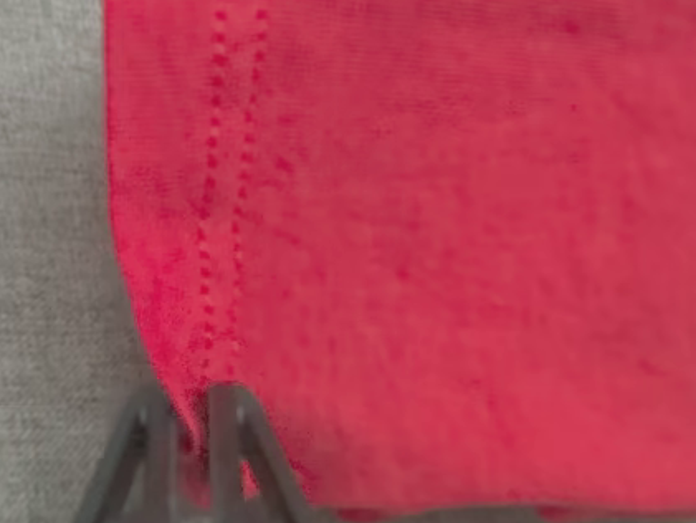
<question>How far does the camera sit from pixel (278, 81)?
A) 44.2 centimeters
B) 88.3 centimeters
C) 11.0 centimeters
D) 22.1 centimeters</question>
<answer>C</answer>
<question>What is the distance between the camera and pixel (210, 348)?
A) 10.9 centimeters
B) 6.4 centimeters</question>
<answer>A</answer>
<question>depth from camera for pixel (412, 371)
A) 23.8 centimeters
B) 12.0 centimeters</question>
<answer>B</answer>
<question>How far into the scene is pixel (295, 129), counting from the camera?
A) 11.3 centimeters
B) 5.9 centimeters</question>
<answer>A</answer>
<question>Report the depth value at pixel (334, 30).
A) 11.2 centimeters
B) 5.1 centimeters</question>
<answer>A</answer>
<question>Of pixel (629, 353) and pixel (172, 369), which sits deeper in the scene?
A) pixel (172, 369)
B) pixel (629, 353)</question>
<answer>B</answer>
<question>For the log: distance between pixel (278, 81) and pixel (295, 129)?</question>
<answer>0.7 centimeters</answer>
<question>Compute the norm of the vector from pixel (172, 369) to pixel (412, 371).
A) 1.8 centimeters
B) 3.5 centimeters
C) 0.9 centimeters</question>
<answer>B</answer>
